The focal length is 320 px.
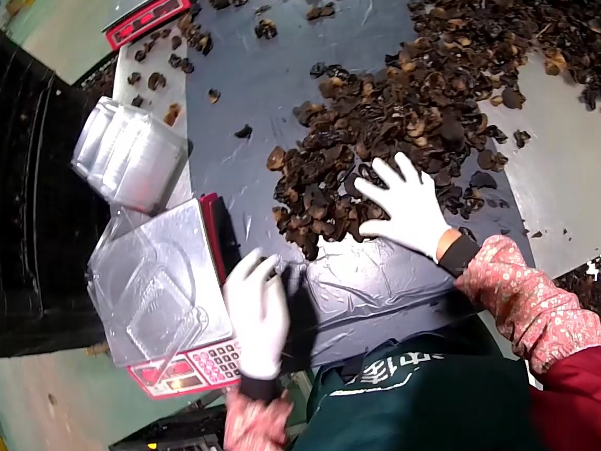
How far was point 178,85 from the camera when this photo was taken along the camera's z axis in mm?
680

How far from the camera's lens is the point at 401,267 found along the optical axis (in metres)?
0.50

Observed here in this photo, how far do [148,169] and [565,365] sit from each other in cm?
67.6

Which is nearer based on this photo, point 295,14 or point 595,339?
point 595,339

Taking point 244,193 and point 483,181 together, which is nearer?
point 483,181

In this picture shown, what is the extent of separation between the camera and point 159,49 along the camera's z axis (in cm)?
72.7

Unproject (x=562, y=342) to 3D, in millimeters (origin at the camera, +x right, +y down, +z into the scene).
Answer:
(272, 131, 241)

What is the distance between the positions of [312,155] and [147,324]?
40.4cm

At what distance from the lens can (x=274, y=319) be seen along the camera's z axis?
1.255 feet

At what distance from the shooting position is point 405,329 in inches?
19.11

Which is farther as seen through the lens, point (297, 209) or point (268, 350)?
point (297, 209)

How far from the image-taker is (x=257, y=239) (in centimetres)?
56.9

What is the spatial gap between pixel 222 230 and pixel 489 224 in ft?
1.50

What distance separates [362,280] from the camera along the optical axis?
0.51m

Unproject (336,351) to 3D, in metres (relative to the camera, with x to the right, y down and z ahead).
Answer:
(0.053, 0.210, 0.509)

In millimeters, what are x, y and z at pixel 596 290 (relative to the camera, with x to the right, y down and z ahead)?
(961, 226, 709)

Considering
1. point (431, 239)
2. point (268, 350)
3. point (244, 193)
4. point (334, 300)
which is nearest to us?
point (268, 350)

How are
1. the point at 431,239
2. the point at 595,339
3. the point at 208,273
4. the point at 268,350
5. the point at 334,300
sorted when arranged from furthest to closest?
the point at 334,300, the point at 208,273, the point at 431,239, the point at 268,350, the point at 595,339

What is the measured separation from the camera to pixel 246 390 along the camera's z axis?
14.95 inches

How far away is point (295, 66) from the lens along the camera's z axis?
603 mm

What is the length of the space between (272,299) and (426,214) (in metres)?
0.25

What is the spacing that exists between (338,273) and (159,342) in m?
0.33

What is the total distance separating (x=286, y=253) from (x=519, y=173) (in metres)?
0.44
